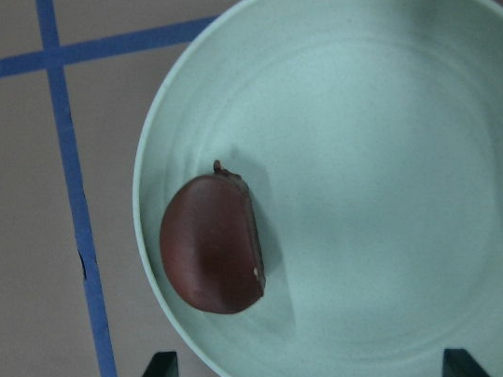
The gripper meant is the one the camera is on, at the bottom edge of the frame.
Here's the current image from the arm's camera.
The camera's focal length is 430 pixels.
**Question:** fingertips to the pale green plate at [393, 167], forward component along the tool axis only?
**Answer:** About 1.9 inches.

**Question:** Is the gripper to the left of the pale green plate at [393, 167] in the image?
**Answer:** Yes.

